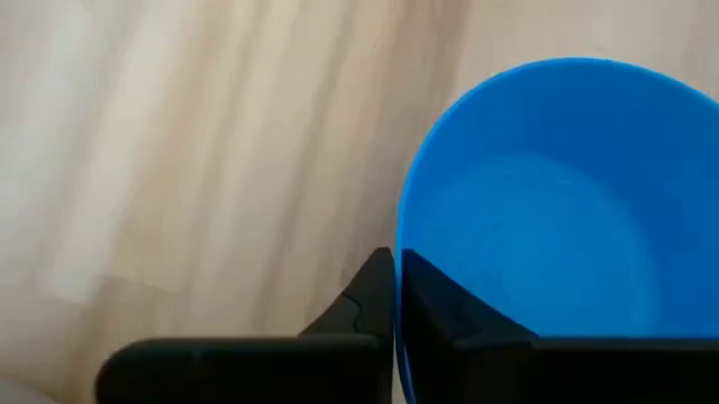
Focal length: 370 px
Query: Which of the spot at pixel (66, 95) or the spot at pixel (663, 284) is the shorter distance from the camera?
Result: The spot at pixel (663, 284).
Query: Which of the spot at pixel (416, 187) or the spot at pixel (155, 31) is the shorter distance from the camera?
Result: The spot at pixel (416, 187).
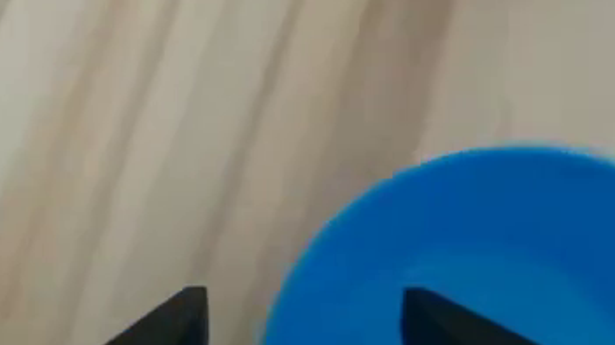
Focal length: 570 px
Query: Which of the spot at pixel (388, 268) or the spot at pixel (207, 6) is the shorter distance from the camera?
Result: The spot at pixel (388, 268).
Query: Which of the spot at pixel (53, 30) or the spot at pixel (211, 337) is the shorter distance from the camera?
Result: The spot at pixel (211, 337).
